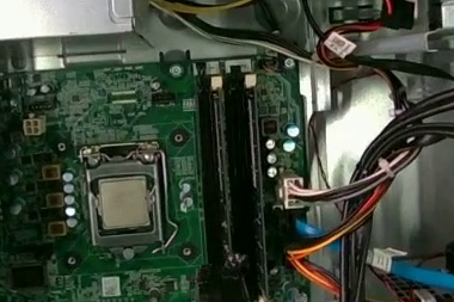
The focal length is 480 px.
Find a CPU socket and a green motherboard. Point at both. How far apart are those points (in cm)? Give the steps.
CPU socket: at (127, 172), depth ≈ 30.1 cm
Green motherboard: at (79, 164), depth ≈ 30.5 cm
Difference across the image ≈ 3.2 cm
Depth difference = 30.5 - 30.1 = 0.4 cm
Total distance = √(difference across the image² + depth difference²) = √(3.2² + 0.4²) = 3.2 cm
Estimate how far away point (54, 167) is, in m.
0.297
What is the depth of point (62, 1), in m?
0.159
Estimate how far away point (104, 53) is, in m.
0.305
